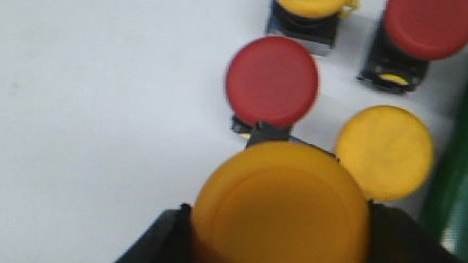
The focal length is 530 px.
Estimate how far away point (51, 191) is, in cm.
28.2
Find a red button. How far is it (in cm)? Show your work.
Location: (272, 74)
Edges: (226, 78), (317, 84)
Apparent size = sqrt((317 - 226)^2 + (84 - 78)^2) = 91 px
True size ≈ 3.6 cm
Depth = focal length * true size / apparent size = 530 * 3.6 / 91 = 21.0 cm
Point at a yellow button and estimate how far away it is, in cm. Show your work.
Location: (280, 216)
Edges: (194, 233), (367, 233)
Apparent size = 367 - 194 = 173 px
True size ≈ 3.8 cm
Depth = focal length * true size / apparent size = 530 * 3.8 / 173 = 11.6 cm
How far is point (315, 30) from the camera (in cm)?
26.2
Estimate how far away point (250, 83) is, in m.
0.21
